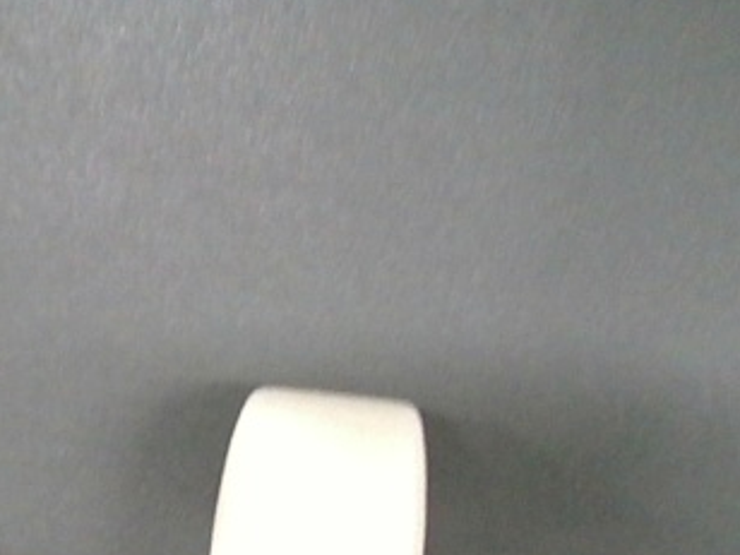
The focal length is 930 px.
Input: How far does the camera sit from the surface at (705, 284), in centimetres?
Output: 19 centimetres
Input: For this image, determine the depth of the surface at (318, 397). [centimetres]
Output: 18 centimetres
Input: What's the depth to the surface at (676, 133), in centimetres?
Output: 19 centimetres
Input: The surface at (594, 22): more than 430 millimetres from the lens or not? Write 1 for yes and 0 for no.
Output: 0
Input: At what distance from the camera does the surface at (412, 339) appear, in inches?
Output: 7 inches
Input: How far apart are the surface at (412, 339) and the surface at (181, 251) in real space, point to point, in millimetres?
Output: 50 millimetres
